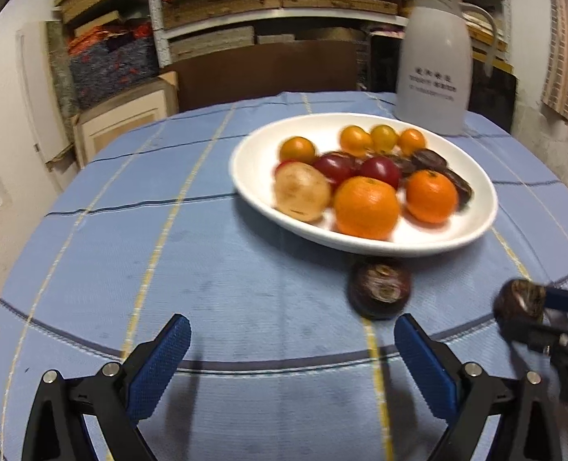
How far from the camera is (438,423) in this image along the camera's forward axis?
8.3 centimetres

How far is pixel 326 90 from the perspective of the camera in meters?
1.016

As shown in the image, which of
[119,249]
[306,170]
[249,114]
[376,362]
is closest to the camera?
[376,362]

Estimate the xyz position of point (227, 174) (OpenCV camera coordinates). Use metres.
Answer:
(-0.066, -0.066, 0.280)

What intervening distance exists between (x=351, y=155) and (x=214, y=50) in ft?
3.586

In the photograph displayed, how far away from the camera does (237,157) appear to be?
0.221 m

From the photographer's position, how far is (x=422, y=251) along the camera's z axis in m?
0.129

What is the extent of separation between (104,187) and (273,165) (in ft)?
0.872

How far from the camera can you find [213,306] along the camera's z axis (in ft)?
0.507

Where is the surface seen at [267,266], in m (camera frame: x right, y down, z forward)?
(-0.011, 0.025, 0.176)

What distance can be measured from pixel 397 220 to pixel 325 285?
0.064 meters

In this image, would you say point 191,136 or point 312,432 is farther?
point 191,136

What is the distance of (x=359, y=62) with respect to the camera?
93.7 cm

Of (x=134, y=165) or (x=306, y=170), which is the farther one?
(x=134, y=165)

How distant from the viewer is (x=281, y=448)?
8.8cm

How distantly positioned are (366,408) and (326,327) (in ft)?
0.177

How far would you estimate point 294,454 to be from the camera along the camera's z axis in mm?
85
